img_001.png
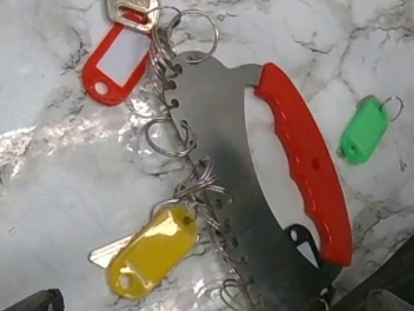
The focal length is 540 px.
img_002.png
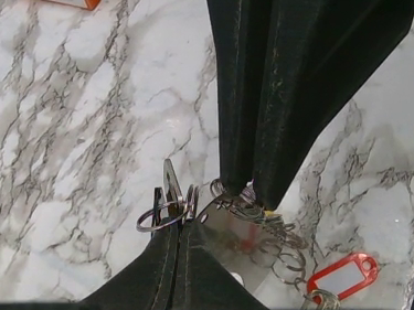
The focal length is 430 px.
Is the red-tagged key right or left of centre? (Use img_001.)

left

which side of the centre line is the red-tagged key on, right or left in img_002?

right

